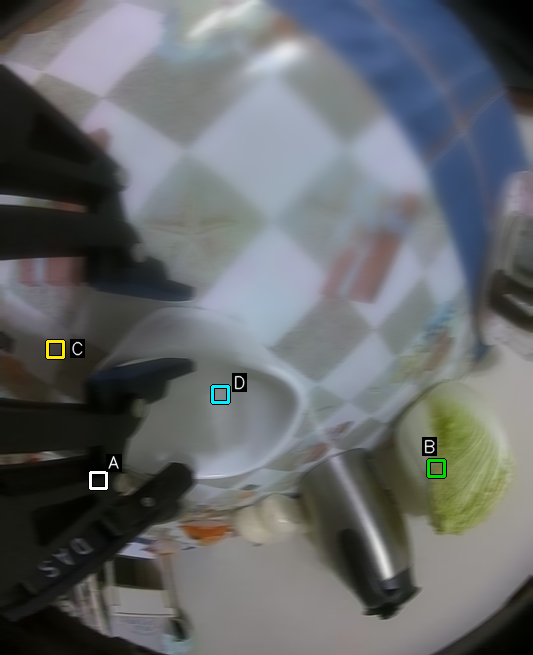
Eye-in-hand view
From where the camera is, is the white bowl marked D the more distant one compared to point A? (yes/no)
yes
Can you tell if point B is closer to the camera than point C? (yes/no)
no
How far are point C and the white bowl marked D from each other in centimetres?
about 13 cm
